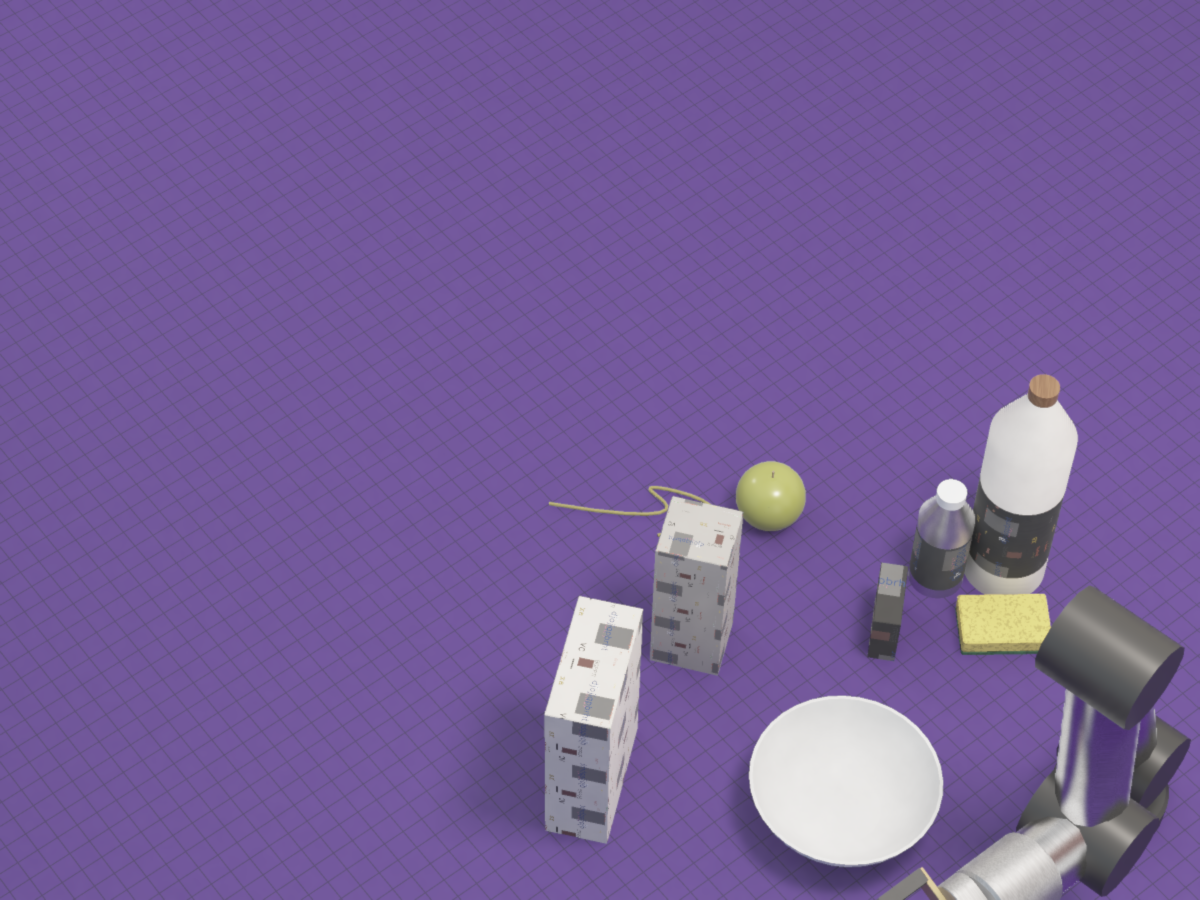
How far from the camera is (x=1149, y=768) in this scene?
262.1 cm

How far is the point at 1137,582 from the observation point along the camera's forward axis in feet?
9.593

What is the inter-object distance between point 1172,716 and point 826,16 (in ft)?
3.504

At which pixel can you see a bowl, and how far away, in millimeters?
(846, 781), 2768 millimeters

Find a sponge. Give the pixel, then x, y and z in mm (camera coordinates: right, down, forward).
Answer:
(1001, 623), at (420, 182, 2860)

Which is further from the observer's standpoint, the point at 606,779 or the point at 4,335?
the point at 4,335

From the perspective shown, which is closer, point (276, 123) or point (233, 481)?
point (233, 481)

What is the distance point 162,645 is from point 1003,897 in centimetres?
94.7

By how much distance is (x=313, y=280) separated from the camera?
124.53 inches

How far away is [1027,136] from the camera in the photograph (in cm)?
331.5

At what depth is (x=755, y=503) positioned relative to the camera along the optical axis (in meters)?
2.911

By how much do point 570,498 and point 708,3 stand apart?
31.12 inches

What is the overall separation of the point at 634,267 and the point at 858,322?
26.9 centimetres

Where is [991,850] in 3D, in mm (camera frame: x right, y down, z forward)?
(352, 360, 2458)

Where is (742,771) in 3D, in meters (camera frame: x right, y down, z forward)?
(0.145, 0.327, 2.778)

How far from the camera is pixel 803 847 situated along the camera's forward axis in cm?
270.3

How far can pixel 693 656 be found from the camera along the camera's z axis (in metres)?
2.829

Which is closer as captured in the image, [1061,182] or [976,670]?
[976,670]

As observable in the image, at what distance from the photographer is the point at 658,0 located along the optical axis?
3.448 metres
